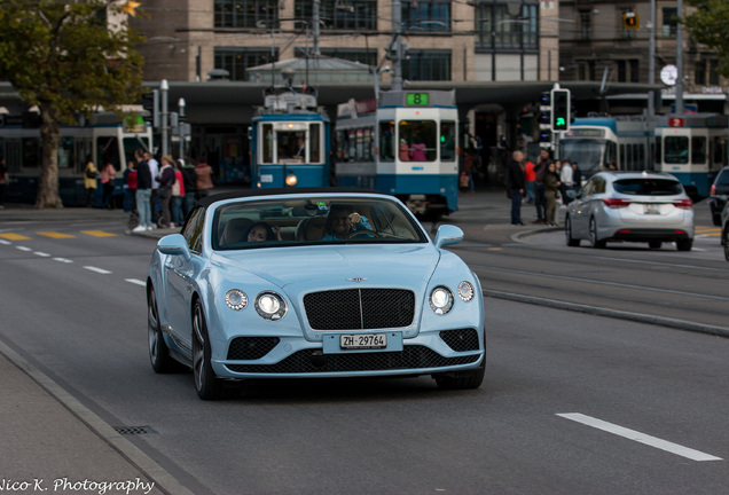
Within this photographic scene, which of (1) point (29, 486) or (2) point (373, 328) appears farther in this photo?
(2) point (373, 328)

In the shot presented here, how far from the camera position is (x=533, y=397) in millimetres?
9023

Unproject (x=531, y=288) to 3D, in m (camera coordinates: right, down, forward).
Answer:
(2.12, 0.52, 17.89)

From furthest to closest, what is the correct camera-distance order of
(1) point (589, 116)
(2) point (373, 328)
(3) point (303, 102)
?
(1) point (589, 116) → (3) point (303, 102) → (2) point (373, 328)

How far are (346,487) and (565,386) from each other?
11.4 feet

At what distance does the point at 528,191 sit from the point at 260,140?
11800 millimetres

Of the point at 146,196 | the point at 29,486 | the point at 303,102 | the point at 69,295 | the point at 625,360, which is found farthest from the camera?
the point at 303,102

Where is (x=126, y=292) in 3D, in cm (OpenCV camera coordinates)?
(-299, 57, 1773)

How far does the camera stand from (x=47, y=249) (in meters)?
28.0

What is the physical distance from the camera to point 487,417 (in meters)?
8.21

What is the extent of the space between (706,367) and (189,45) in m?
70.8

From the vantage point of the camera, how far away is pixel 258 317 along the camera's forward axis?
8.55m

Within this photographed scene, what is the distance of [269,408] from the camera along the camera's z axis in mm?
8688

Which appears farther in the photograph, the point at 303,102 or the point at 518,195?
the point at 303,102

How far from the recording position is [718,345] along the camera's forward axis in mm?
11977

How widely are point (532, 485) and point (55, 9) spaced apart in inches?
1628

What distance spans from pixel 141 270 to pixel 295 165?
18066mm

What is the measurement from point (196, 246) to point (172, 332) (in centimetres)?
64

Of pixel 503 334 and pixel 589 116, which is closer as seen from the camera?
pixel 503 334

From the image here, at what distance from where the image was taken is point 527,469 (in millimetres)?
6723

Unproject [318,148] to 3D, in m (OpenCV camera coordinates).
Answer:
(-1.30, -2.78, 39.53)

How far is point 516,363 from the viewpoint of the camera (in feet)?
35.2

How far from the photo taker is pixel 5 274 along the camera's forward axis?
837 inches
